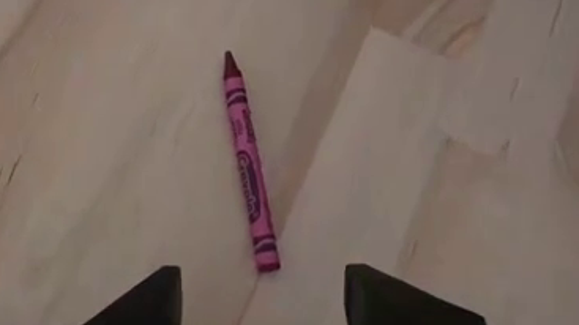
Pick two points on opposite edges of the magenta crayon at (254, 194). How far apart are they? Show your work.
Real span: about 9.3 cm
Edge pixels: (228, 52), (269, 272)
Apparent span = sqrt((269 - 228)^2 + (272 - 52)^2) = 224 px
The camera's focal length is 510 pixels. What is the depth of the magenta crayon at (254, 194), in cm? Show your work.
Distance = focal length * real span / apparent span = 510 * 9.3 / 224 = 21.2 cm
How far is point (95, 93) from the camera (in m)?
0.212
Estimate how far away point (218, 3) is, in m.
0.224
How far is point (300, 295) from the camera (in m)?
0.198
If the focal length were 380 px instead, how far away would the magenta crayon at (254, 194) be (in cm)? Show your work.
Distance = focal length * real span / apparent span = 380 * 9.3 / 224 = 15.8 cm
